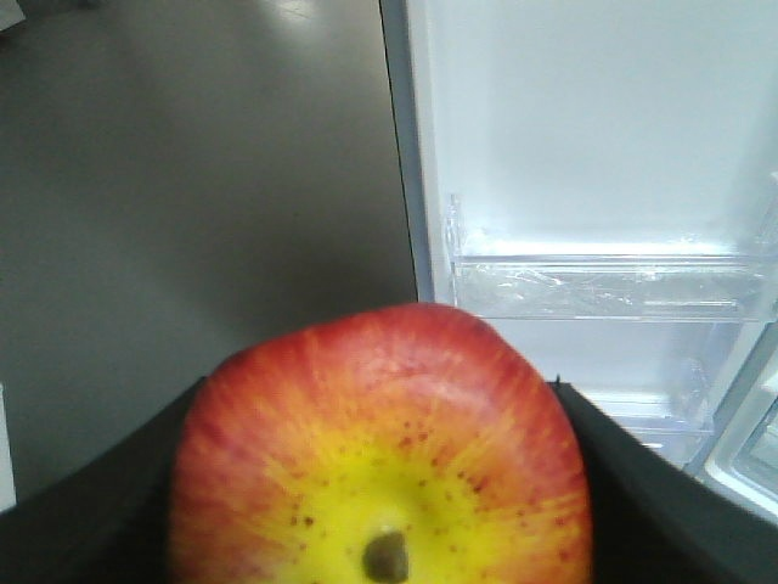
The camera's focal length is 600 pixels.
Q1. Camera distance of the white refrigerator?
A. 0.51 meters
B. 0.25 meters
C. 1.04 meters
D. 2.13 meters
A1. A.

